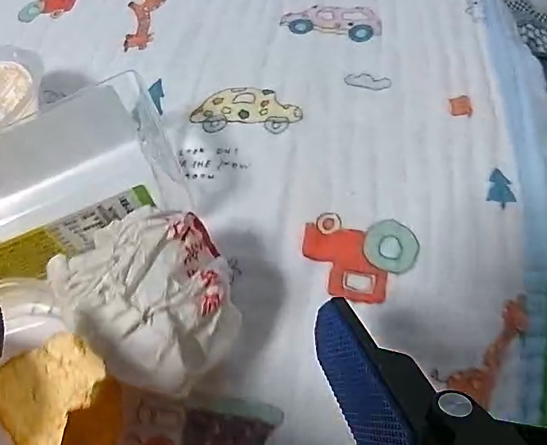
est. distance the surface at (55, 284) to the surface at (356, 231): 4.3 inches.
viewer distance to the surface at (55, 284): 5.5 inches.
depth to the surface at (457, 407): 3.2 inches.
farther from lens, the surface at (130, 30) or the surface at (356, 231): The surface at (130, 30).
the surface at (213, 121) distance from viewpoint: 8.5 inches.
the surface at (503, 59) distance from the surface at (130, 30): 8.0 inches.
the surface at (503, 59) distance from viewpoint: 8.6 inches.
